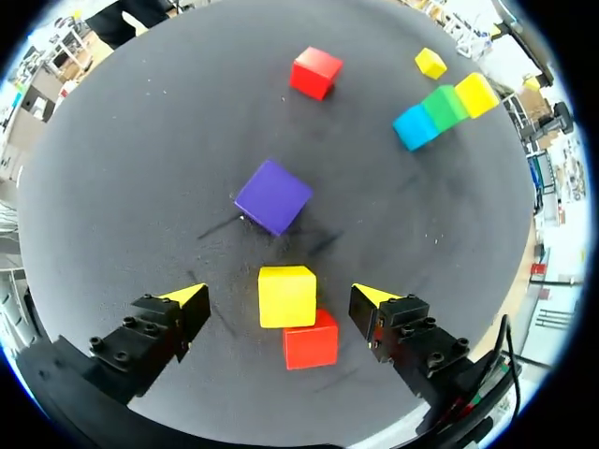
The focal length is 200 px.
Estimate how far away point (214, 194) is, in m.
0.125
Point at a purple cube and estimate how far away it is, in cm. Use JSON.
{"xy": [273, 195], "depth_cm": 9.9}
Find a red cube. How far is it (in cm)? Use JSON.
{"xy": [310, 340], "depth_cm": 9.4}
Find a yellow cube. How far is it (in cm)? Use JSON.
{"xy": [286, 296], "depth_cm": 9.4}
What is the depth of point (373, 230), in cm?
13.2
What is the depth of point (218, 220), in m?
0.124
